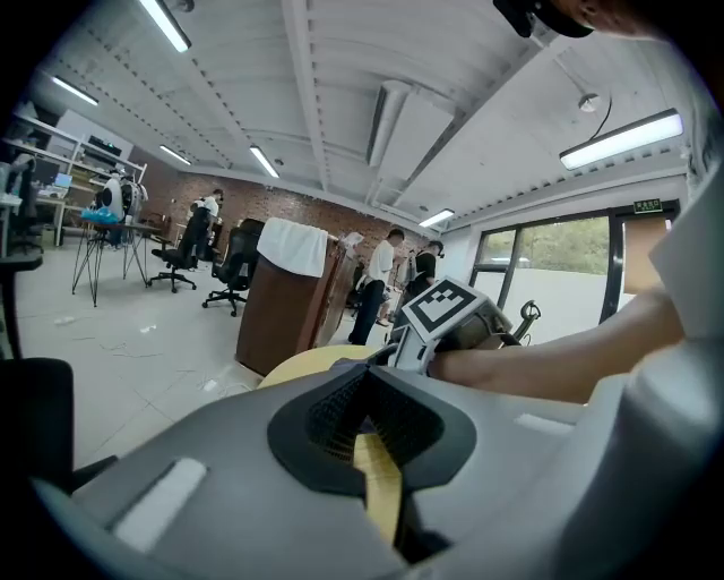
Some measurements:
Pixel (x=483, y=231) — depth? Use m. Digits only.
3.20

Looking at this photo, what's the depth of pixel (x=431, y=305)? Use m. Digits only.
0.16

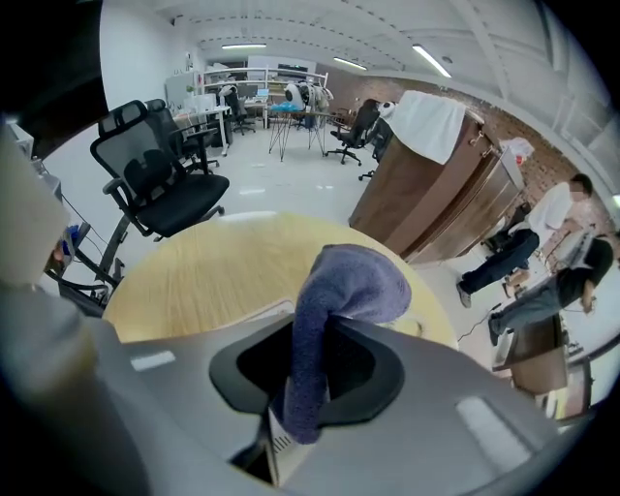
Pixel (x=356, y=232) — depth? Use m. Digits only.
0.28

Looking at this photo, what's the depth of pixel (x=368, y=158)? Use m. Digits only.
2.77

